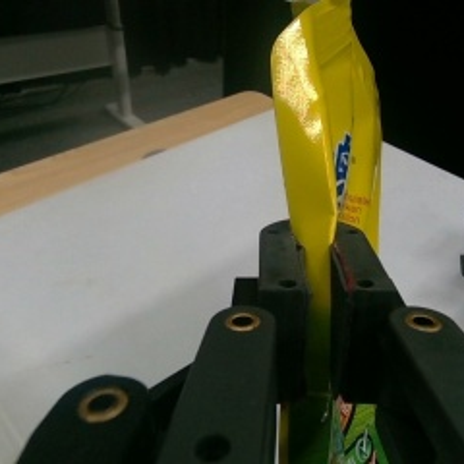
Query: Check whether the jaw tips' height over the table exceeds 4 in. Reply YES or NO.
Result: YES
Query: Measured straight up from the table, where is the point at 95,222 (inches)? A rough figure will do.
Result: Its height is 0 in.
